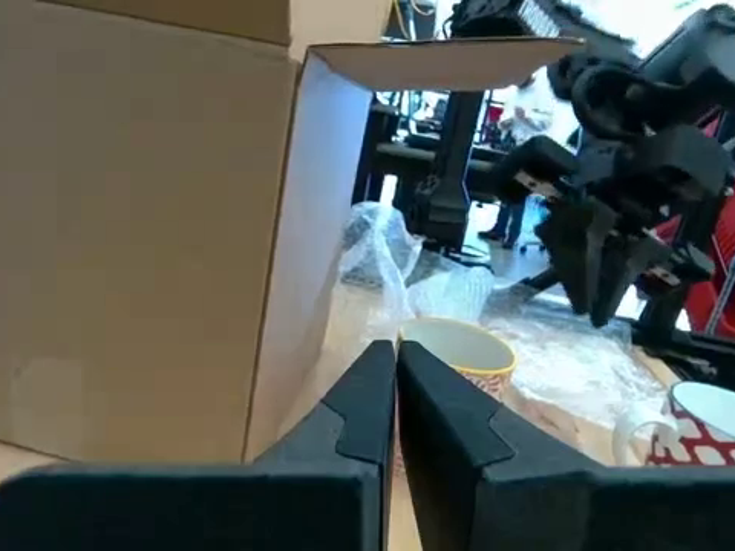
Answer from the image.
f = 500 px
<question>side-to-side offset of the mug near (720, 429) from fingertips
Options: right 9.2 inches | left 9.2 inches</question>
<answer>right 9.2 inches</answer>
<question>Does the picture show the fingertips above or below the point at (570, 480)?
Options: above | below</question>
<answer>above</answer>
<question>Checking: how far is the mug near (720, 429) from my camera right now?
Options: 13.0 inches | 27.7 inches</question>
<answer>13.0 inches</answer>
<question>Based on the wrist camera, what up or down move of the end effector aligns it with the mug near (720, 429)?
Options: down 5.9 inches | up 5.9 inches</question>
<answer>down 5.9 inches</answer>
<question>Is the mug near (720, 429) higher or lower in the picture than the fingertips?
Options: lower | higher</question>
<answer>lower</answer>
